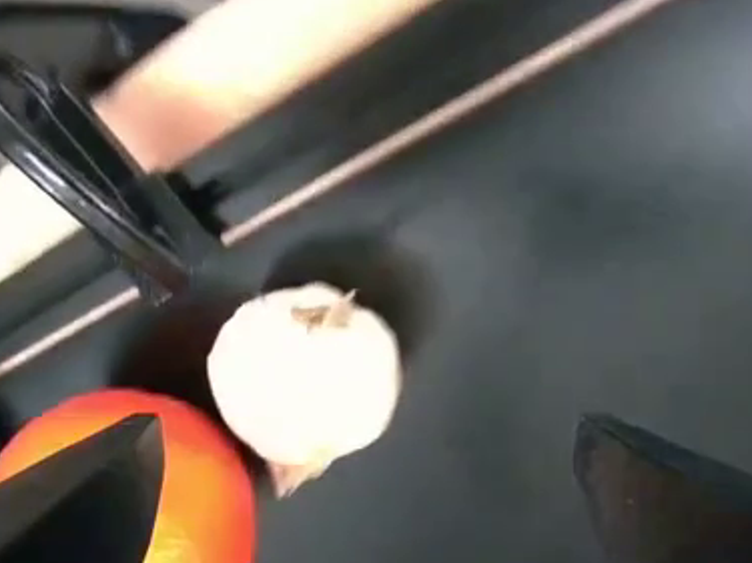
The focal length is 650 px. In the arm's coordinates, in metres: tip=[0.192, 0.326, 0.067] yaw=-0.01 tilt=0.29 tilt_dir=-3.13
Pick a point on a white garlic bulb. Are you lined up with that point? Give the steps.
White garlic bulb: pixel (303, 359)
Going straight down, the gripper lands at: (432, 319)
Gap right in the picture ≈ -0.024 m
Gap up in the picture ≈ 0.001 m
Picture right, in the arm's axes = (cos(yaw), sin(yaw)) = (cos(-0.01), sin(-0.01)) = (1.000, -0.010)
Picture up, in the arm's axes = (-sin(yaw), cos(yaw)) = (0.010, 1.000)
Move = gap right × picture right + gap up × picture up = -0.024 × (1.000, -0.010) + 0.001 × (0.010, 1.000) = (-0.024, 0.001) m
Goal = tip + move = (0.192, 0.326) + (-0.024, 0.001) = (0.168, 0.327) m
Distance to move = √((-0.024)² + 0.001²) = 0.024 m
Lined up (within 0.02 m)? 0.024 ≥ 0.02, so no
